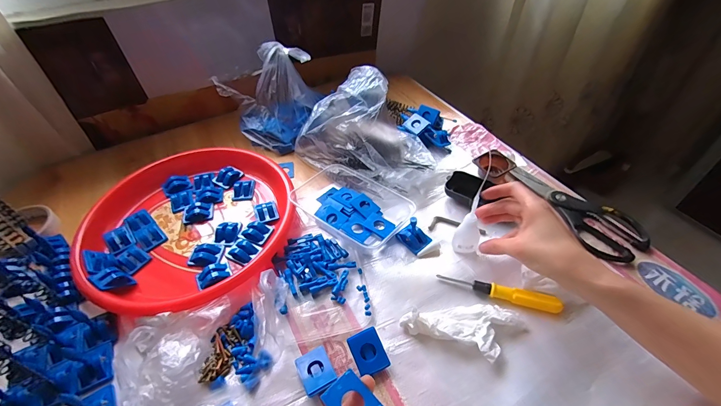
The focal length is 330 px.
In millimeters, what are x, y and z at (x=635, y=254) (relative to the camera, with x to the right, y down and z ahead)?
(374, 70, 454)

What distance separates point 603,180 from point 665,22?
2.226 ft

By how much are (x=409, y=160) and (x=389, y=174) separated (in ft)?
0.230

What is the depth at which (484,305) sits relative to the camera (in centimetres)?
39.5

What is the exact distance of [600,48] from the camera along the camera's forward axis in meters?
1.198

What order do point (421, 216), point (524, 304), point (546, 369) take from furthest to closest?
point (421, 216)
point (524, 304)
point (546, 369)

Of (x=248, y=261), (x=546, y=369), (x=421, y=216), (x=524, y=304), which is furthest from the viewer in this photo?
(x=421, y=216)

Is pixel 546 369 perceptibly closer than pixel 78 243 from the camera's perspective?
Yes

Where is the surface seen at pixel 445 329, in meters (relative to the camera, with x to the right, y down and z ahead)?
(0.095, 0.141, 0.372)

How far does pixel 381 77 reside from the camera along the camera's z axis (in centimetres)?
53.1

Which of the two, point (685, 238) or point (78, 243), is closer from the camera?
point (78, 243)

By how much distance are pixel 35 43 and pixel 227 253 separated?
1.627ft

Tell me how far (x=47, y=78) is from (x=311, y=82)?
1.655 feet

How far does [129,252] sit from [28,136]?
1.076 ft

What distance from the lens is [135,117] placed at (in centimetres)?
69.3

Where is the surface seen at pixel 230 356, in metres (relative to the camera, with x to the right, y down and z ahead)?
(-0.147, 0.173, 0.378)

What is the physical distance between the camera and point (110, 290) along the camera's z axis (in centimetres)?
42.1

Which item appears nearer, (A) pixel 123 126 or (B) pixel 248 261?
(B) pixel 248 261

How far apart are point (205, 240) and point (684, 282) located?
643mm

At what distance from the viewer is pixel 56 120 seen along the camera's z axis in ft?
2.018

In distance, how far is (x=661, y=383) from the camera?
13.49 inches

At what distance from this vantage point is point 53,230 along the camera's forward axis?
1.696ft

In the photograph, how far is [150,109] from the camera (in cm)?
69.3
